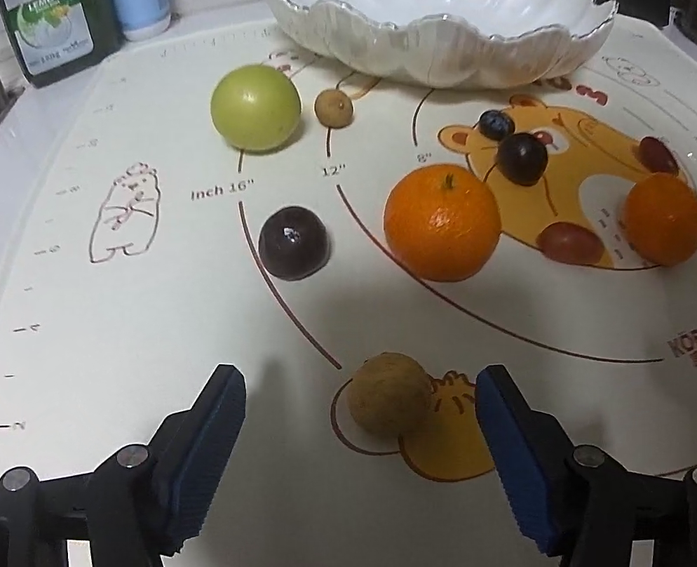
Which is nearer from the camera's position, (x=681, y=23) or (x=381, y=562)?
(x=381, y=562)

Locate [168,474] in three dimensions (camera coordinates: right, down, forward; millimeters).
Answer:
(-35, 37, 72)

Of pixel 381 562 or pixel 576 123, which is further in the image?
pixel 576 123

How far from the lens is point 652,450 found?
0.125 metres

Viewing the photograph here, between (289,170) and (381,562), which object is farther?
(289,170)

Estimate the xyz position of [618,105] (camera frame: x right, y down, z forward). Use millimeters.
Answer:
(211, -137, 268)

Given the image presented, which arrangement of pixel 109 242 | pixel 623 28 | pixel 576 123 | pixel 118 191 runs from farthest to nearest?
pixel 623 28, pixel 576 123, pixel 118 191, pixel 109 242

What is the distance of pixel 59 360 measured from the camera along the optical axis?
6.16 inches

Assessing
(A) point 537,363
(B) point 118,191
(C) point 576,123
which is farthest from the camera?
(C) point 576,123

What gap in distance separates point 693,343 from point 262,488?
0.626 feet

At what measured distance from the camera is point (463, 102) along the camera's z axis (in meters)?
0.260

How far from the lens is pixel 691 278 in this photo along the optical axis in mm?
170

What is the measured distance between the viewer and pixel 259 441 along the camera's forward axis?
0.457 feet

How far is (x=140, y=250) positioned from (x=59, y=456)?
10.4cm

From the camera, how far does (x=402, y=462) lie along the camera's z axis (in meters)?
0.134

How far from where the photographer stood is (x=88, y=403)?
0.477ft

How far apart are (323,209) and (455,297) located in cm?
7.5

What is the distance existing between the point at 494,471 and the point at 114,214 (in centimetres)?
21.7

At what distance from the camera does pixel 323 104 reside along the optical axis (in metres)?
0.229

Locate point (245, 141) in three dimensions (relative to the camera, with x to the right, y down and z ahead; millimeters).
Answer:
(-54, -74, 212)

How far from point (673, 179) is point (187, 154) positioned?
0.876 feet

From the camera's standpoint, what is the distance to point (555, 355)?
153 millimetres

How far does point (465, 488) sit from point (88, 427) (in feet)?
0.459
